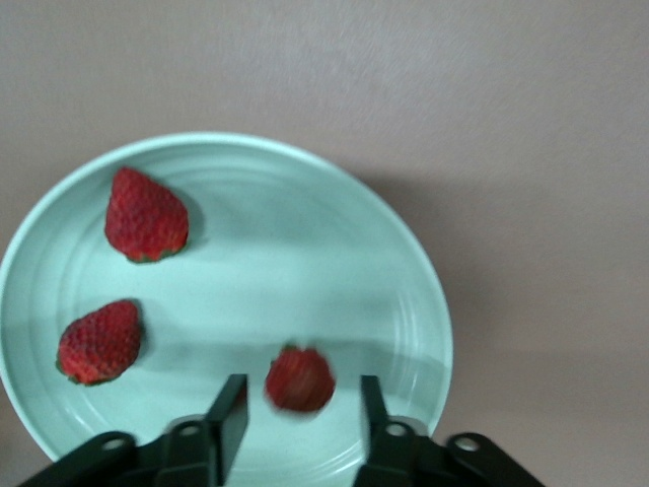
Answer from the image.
Of the surface at x=598, y=466 and the surface at x=592, y=86, the more remote from the camera is the surface at x=598, y=466.
The actual distance between the surface at x=574, y=346 and the plate at x=335, y=264 is close to 12.7 centimeters.
The camera is separated from the plate at x=335, y=264 by 17.8 centimeters.
The distance from the camera to the surface at x=611, y=358 comes out to 19.5 centimeters.
Of the pair the surface at x=373, y=199 and the surface at x=168, y=430, the one farther out is the surface at x=373, y=199.
The z-distance from the camera to the surface at x=96, y=444 is 10.5 centimeters.
